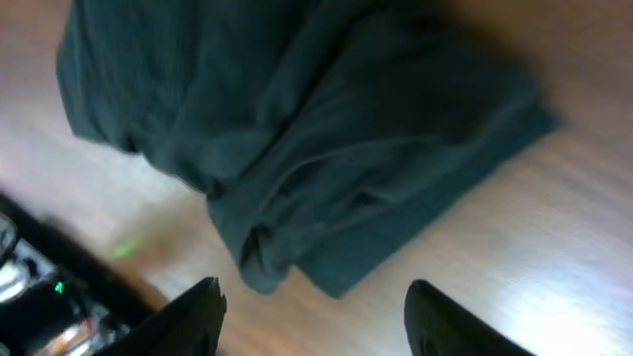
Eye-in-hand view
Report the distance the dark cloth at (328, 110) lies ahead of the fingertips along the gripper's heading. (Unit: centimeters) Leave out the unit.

9.4

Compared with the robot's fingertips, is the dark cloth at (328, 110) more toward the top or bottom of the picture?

Top

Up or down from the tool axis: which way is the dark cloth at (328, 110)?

up

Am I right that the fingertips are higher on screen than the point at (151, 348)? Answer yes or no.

Yes

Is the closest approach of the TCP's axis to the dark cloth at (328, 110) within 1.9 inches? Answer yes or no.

Yes

